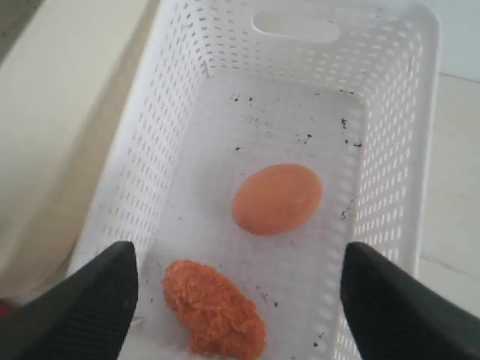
Input: Would the tool's pointing direction hit within 2 cm of the lattice basket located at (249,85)?
Output: Nope
Input: Would the tool's pointing direction hit within 2 cm of the egg located at (277,199)?
Output: Nope
Input: How far ahead along the tool axis is the egg located at (277,199) from the TCP?
Output: Moving straight along its axis, the tool tip reaches the level of the egg located at (277,199) after 11.0 cm.
Input: What's the forward offset of the lattice basket from the fingertips along the tool axis?
Output: Moving straight along its axis, the tool tip reaches the level of the lattice basket after 18.1 cm.
